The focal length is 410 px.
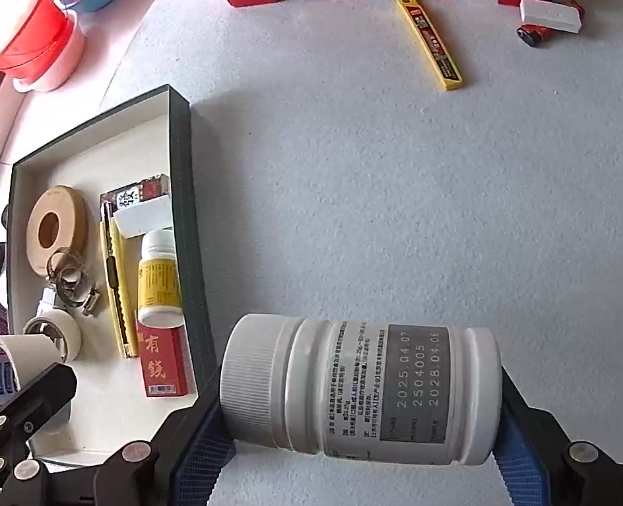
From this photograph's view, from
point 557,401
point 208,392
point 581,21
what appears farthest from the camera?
point 581,21

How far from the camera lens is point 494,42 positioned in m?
0.27

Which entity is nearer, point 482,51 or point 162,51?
point 482,51

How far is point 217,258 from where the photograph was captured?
0.964 ft

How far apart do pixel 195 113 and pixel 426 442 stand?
0.31m

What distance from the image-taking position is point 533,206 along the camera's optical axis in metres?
0.24

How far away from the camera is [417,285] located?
0.843 ft

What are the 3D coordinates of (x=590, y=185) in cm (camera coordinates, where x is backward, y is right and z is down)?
(-23.6, 19.5, -5.0)

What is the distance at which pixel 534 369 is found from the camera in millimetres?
229

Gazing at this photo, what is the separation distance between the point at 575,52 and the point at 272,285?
303 mm

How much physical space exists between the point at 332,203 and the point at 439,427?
206 millimetres

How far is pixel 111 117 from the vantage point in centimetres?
30.7

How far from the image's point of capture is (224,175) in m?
0.30

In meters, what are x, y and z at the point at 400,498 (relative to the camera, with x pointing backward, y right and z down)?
(-0.237, 0.057, 0.168)

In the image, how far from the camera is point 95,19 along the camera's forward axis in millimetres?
1164

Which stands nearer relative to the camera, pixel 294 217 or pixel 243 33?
pixel 294 217

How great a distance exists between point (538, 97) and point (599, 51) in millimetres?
87

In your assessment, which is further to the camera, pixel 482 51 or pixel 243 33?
pixel 243 33

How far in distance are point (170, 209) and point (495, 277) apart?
0.772 feet

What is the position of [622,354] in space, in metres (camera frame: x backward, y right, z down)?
(-0.214, 0.211, 0.070)

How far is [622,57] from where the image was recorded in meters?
0.24

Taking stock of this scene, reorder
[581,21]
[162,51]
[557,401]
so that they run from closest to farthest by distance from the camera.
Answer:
[557,401] → [581,21] → [162,51]

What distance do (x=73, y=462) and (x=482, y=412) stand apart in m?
0.34
